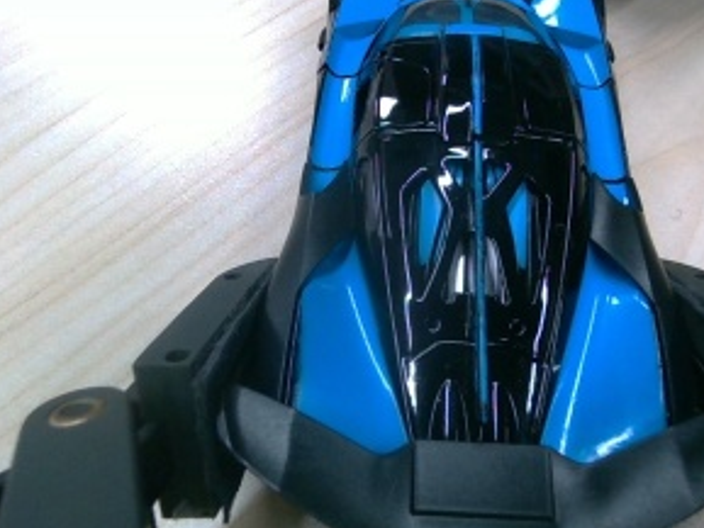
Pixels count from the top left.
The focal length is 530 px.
the depth at the surface at (x=590, y=329)?
1. 43 millimetres 2. 68 millimetres
=> 2
Estimate, in the real 3D scene, the distance from the surface at (x=196, y=444) to the surface at (x=395, y=59).
1. 102 millimetres 2. 67 millimetres
=> 2
Depth estimate for the surface at (x=546, y=327), please.
1. 68 millimetres 2. 155 millimetres 3. 45 millimetres 4. 103 millimetres
=> 1
Let me know whether the surface at (x=113, y=436) is farther from the camera than 30 millimetres.
1. Yes 2. No
=> 1
